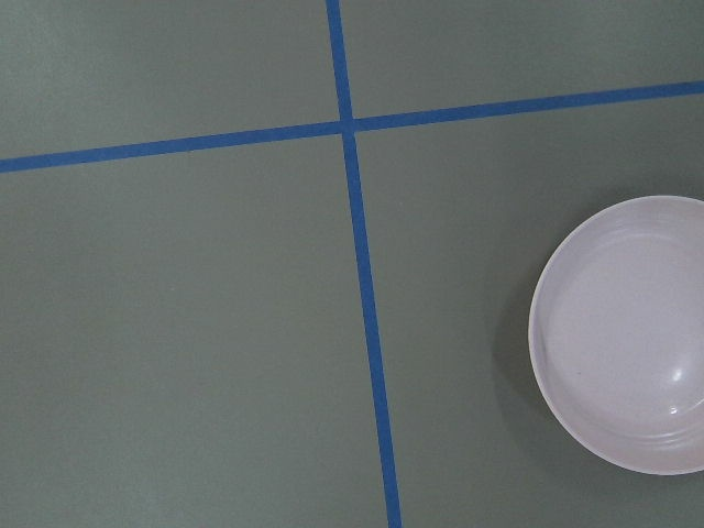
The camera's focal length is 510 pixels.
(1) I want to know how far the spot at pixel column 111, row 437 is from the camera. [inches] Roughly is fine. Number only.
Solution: 15
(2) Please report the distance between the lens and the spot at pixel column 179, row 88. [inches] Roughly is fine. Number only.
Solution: 16
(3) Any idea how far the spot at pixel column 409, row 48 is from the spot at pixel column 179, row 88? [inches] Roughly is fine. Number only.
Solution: 7
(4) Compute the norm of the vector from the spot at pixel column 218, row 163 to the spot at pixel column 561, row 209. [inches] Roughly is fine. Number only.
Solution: 10
